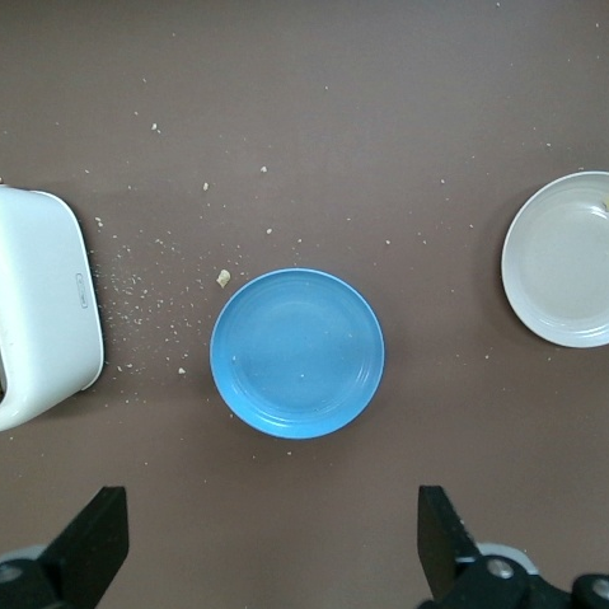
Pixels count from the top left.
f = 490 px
When adding a border on one side to centre the toaster, which side is left without a border, right or left?
a) left
b) right
=> b
Which side of the toaster do I put my fingers on to slide it farther from the gripper, right or left, in the camera view?
a) left
b) right
=> b
